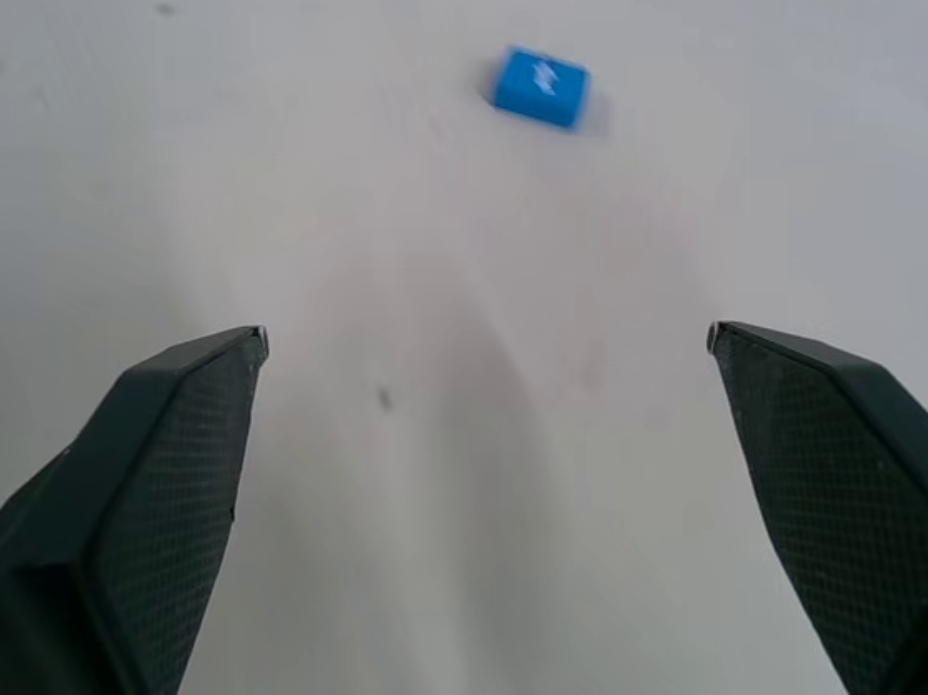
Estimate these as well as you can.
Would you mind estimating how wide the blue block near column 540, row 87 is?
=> Just about 3.0 cm.
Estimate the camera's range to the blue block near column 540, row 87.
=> It's roughly 22.7 cm from the lens.
